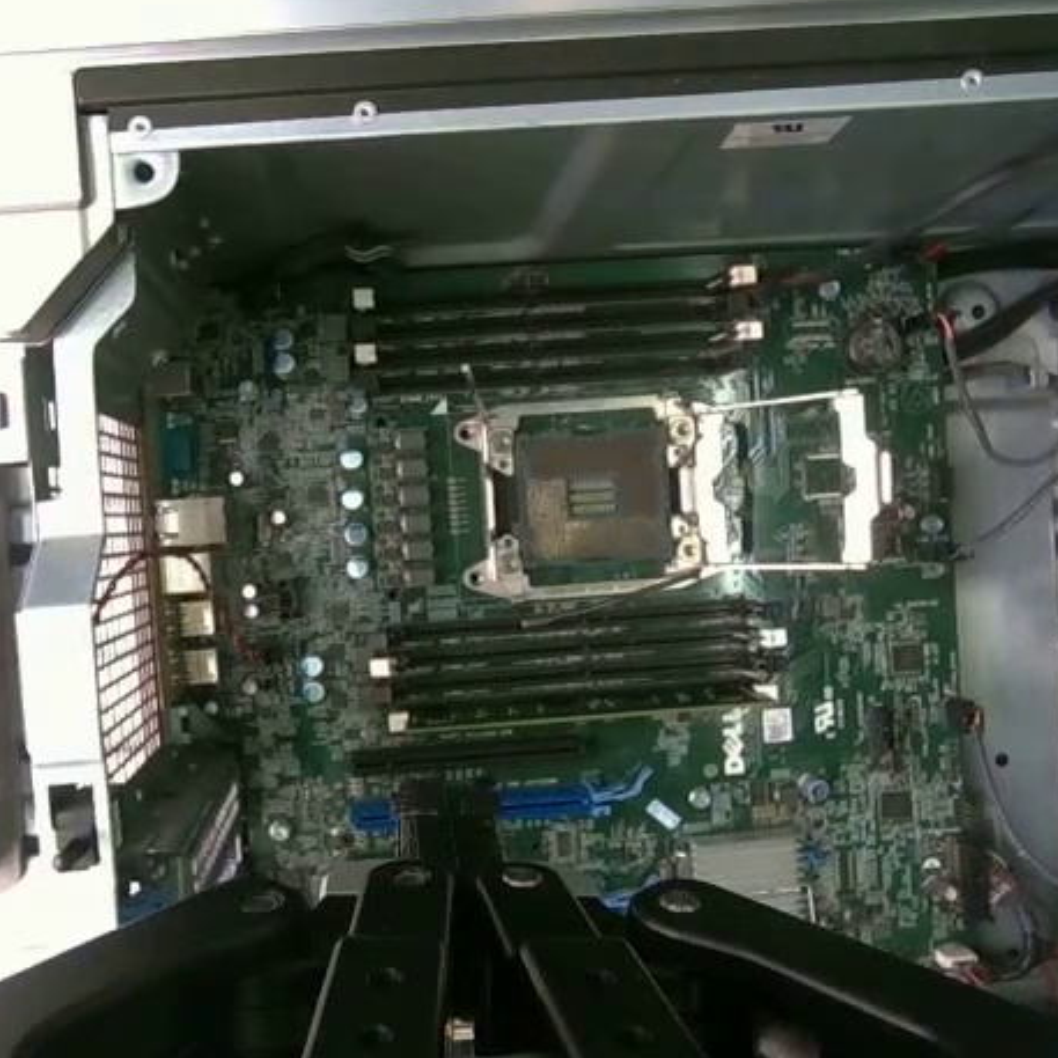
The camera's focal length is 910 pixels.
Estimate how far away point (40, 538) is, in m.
0.21
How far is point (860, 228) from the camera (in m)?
0.33
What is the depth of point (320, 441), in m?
0.35
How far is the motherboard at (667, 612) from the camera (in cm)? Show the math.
True size ≈ 30.0 cm
Opposite edges: (176, 634), (951, 600)
Size in the image = √((951 - 176)² + (634 - 600)²) = 776 px
Distance from the camera = focal length × true size / size in the image = 910 × 30.0 / 776 = 35.2 cm
